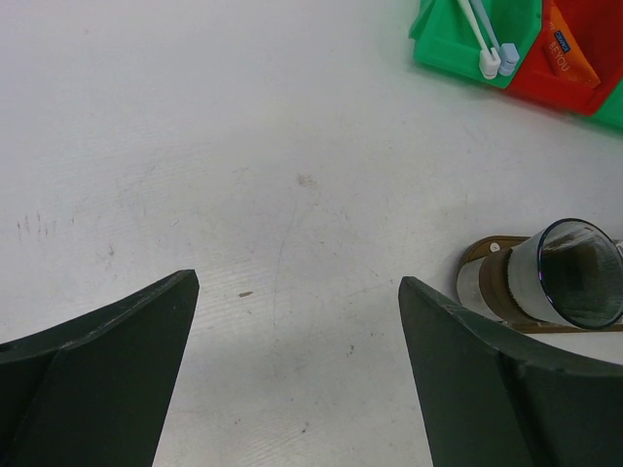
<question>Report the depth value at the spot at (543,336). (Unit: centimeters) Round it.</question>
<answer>41 centimeters</answer>
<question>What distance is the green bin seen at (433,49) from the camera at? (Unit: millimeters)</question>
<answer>423 millimeters</answer>
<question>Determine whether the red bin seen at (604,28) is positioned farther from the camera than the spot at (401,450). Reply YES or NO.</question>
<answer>YES</answer>
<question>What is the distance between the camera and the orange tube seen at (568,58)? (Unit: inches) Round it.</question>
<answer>19 inches</answer>
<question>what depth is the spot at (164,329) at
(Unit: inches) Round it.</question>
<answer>5 inches</answer>
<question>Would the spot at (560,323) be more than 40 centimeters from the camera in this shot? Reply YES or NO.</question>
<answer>NO</answer>
